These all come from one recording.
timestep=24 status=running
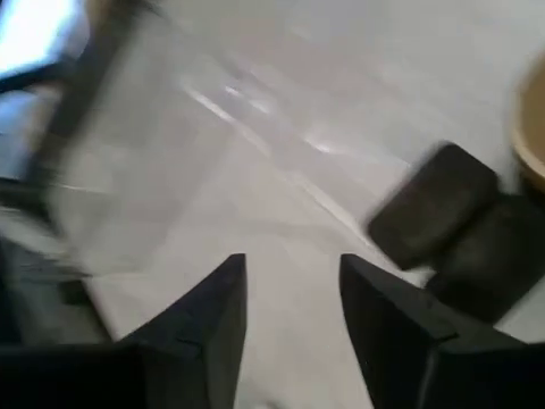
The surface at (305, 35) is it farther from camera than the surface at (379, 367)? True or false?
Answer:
True
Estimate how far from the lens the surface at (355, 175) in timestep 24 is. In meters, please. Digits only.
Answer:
0.267
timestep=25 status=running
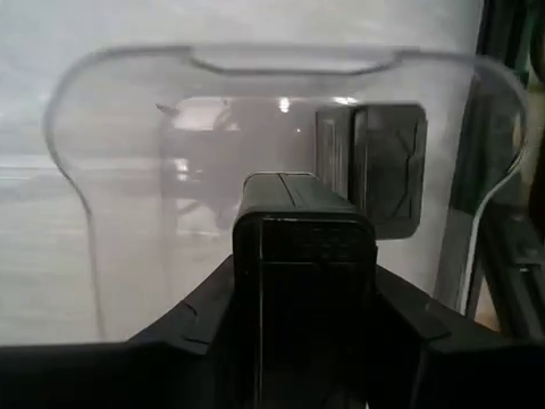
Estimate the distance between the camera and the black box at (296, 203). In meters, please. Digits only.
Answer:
0.083
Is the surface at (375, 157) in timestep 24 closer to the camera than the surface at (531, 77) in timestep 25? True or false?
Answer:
False
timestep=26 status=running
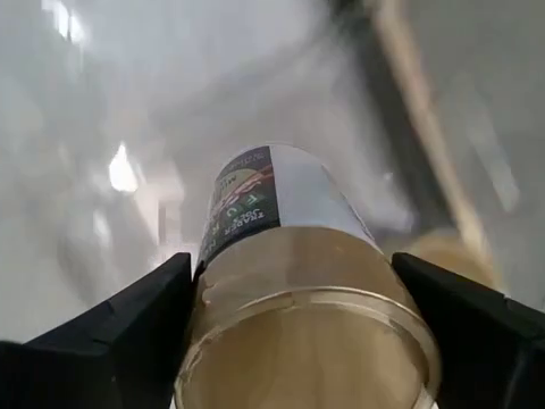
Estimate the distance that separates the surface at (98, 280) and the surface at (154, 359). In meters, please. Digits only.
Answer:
0.203
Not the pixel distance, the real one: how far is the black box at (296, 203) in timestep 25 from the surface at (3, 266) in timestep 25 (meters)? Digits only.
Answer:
0.250
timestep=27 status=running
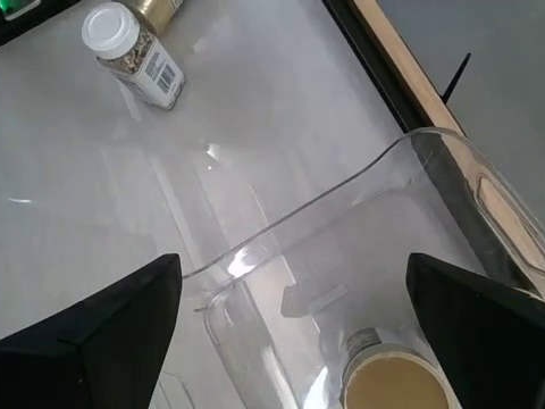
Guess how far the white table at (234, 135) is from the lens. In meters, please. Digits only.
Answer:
0.376
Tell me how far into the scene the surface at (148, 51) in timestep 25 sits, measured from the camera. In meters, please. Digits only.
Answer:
0.214
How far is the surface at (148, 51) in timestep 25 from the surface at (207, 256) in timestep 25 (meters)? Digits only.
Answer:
0.132
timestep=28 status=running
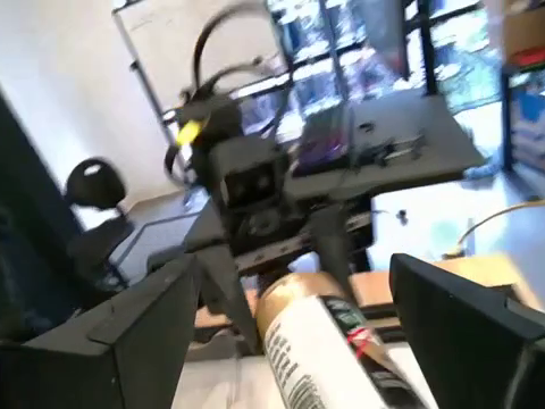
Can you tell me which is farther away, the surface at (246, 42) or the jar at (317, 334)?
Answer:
surface at (246, 42)
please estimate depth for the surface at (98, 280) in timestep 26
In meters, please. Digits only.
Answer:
0.250
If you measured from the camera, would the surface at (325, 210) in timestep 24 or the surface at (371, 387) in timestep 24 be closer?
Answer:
surface at (371, 387) in timestep 24
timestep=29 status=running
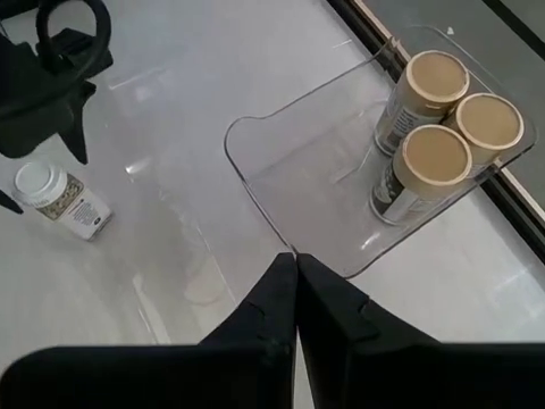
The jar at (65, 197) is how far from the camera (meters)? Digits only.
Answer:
0.319
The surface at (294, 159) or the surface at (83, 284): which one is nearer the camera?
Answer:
surface at (83, 284)
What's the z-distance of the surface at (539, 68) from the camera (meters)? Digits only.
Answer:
1.626
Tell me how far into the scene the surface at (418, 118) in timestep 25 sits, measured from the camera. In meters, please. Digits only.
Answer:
0.144
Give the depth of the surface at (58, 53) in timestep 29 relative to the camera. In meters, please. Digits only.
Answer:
0.254
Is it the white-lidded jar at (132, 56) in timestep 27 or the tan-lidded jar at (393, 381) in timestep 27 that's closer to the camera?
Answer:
tan-lidded jar
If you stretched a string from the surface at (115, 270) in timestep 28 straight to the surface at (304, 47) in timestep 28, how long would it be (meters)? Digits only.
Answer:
2.344
